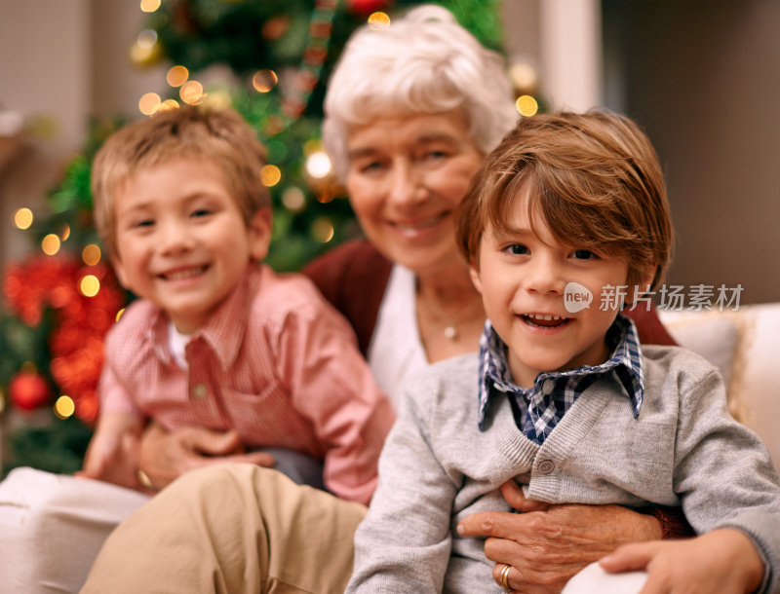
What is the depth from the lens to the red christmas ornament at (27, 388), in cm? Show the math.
Edges: (9, 390), (50, 391)
Real size across the line of sight ≈ 13.6 cm
Size in the image = √((50 - 9)² + (391 - 390)²) = 41 px
Focal length ≈ 710 px
Distance from the camera = focal length × real size / size in the image = 710 × 13.6 / 41 = 235.5 cm
